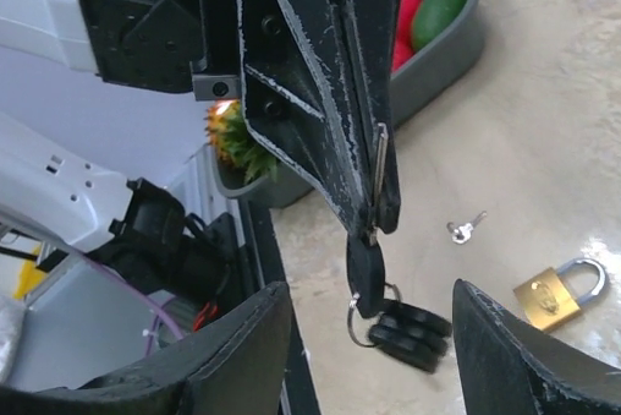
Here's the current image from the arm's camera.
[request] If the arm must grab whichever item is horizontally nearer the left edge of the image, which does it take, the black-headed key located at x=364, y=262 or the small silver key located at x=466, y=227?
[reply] the black-headed key
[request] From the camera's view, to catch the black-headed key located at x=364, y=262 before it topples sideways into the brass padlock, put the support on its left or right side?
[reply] right
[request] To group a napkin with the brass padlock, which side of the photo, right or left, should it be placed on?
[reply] right
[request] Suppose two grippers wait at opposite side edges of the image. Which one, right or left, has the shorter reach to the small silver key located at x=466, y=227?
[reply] right
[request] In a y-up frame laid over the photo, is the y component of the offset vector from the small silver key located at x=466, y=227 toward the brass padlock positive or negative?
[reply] negative
